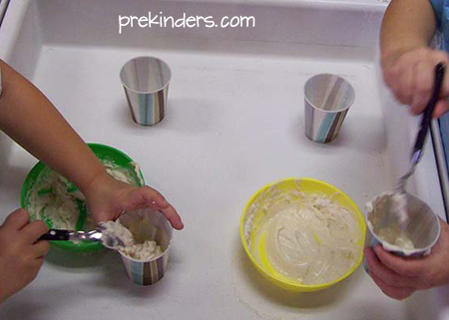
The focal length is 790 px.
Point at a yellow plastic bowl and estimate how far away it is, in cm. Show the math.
Pixel: (306, 189)
Endpoints: (267, 278), (332, 185)
Size in the image = √((332 - 267)² + (278 - 185)²) = 113 px
True size ≈ 13.5 cm
Distance from the camera = focal length × true size / size in the image = 790 × 13.5 / 113 = 94.4 cm
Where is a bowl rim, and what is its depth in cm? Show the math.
Pixel: (293, 282)
Endpoints: (239, 231), (363, 245)
Size in the image = √((363 - 239)² + (245 - 231)²) = 125 px
True size ≈ 13.7 cm
Distance from the camera = focal length × true size / size in the image = 790 × 13.7 / 125 = 86.6 cm
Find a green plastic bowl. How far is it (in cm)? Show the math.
Pixel: (103, 157)
Endpoints: (45, 221), (123, 153)
Size in the image = √((123 - 45)² + (221 - 153)²) = 103 px
True size ≈ 12.6 cm
Distance from the camera = focal length × true size / size in the image = 790 × 12.6 / 103 = 96.6 cm
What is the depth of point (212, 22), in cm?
109.1
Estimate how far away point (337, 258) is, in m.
0.921
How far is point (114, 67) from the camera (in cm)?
110.0
